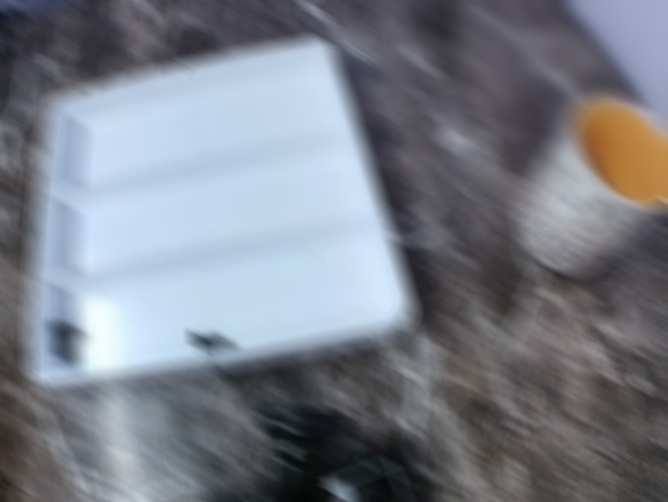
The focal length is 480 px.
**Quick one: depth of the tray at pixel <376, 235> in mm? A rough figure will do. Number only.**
358

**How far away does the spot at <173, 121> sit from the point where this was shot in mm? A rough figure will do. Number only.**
416

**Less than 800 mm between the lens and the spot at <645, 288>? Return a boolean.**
true

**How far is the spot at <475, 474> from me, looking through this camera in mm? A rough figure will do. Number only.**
301

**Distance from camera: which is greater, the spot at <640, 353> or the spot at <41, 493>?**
spot at <640, 353>

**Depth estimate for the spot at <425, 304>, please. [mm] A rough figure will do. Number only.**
352

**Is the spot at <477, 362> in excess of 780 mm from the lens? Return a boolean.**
false

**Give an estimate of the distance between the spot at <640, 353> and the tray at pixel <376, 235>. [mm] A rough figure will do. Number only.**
244

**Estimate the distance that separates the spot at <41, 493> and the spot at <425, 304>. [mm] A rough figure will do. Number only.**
332

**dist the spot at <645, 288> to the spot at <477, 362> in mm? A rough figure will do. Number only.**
178

